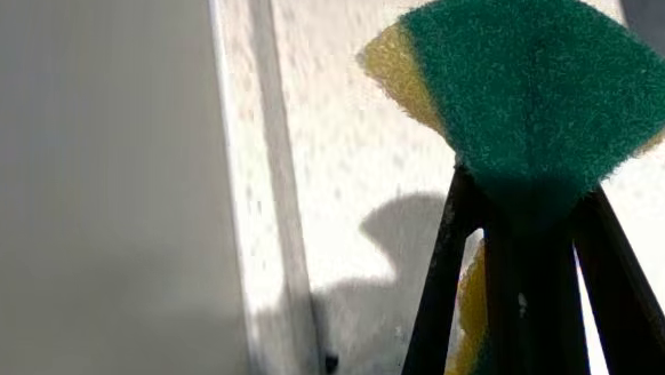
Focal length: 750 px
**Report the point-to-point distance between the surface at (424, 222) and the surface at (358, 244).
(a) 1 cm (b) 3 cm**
(b) 3 cm

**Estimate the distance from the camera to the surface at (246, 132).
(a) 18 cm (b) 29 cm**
(b) 29 cm

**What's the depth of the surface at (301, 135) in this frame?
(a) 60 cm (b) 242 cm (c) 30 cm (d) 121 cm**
(c) 30 cm

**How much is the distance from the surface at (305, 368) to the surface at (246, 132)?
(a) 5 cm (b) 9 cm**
(b) 9 cm

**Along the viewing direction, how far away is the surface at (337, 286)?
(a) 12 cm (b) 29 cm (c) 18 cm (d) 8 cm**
(b) 29 cm

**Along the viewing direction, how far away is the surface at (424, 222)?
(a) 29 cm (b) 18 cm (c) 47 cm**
(a) 29 cm

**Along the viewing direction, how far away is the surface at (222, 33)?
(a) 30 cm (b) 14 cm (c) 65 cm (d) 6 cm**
(a) 30 cm

